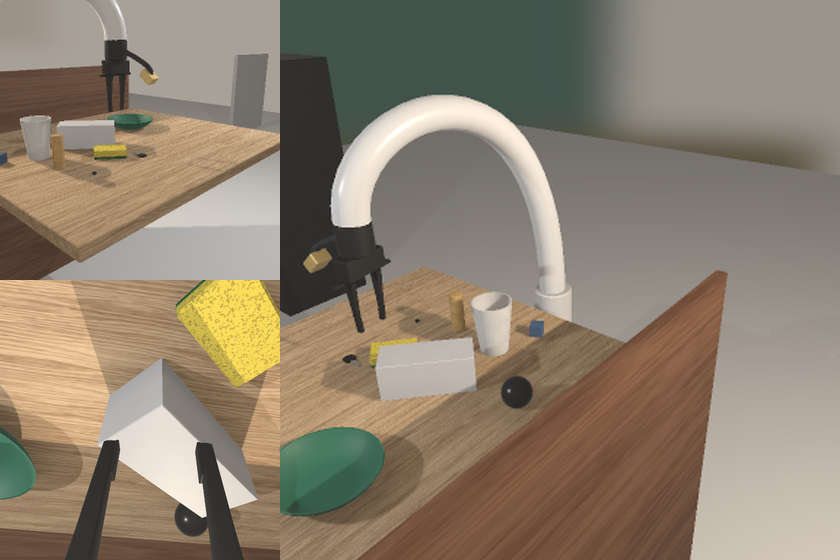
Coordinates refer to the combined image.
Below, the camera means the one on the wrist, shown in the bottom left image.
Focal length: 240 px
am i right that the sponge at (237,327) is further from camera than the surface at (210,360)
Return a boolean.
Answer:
false
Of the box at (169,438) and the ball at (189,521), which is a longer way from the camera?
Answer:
The ball is farther.
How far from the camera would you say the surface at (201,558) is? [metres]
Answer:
Depth: 0.54 metres.
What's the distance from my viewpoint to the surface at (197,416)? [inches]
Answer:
9 inches, roughly.
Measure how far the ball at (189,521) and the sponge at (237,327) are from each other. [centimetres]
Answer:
Straight line: 28 centimetres.
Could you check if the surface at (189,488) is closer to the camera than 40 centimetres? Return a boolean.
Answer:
true
